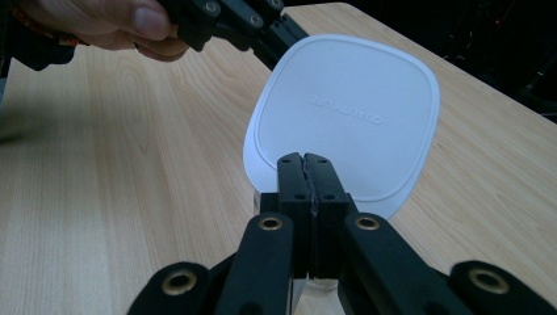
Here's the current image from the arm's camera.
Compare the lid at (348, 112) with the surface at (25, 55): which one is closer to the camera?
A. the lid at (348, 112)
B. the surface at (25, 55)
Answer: A.
